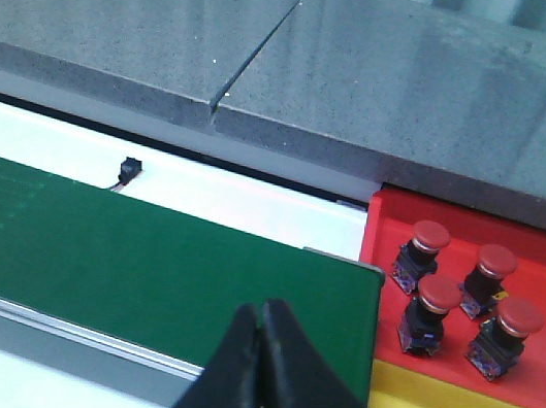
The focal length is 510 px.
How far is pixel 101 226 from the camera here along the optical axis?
0.453m

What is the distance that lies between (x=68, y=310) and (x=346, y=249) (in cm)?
31.6

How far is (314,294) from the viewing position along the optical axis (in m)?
0.434

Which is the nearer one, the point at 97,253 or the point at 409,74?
the point at 97,253

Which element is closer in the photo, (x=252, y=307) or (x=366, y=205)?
(x=252, y=307)

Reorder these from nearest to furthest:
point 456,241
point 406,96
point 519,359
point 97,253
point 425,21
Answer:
1. point 97,253
2. point 519,359
3. point 456,241
4. point 406,96
5. point 425,21

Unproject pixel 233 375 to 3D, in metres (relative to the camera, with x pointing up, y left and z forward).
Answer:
(-0.027, 0.006, 0.082)

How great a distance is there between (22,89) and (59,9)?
0.137 metres

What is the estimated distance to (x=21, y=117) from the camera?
2.214ft

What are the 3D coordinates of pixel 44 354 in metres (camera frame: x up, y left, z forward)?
(-0.127, 0.191, 0.424)

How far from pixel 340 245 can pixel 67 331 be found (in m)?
0.317

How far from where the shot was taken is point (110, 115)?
668mm

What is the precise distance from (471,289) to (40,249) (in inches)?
16.05

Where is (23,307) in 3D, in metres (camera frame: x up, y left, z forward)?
(-0.078, 0.187, 0.378)

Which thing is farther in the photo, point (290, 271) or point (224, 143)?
point (224, 143)

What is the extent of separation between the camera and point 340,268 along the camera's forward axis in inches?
18.14

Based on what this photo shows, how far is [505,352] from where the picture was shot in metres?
0.453

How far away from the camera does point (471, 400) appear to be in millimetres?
431

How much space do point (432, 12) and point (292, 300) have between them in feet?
2.607

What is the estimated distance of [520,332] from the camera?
43.7cm

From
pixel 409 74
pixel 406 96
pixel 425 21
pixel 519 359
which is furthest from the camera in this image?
pixel 425 21

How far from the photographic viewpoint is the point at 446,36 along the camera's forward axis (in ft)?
2.999

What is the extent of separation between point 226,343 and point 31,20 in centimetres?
72.9
